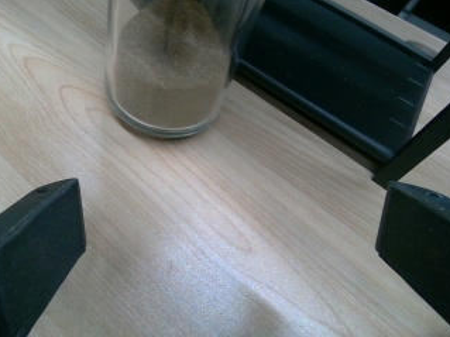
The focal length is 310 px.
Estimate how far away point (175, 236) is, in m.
0.122
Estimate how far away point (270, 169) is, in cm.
16.1
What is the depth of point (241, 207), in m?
0.140
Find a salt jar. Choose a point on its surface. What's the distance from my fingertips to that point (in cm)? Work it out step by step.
Where the fingertips would meet: at (226, 191), depth: about 11.2 cm
Salt jar: at (172, 35), depth: about 11.2 cm
Ahead = object depth - fingertip depth = 11.2 - 11.2 = 0.0 cm
Right of the fingertips: about -2.0 cm
Down from the fingertips: about -5.7 cm
Total distance = sqrt(ahead^2 + right^2 + down^2) = sqrt(0.0^2 + (-2.0)^2 + (-5.7)^2) = 6.0 cm
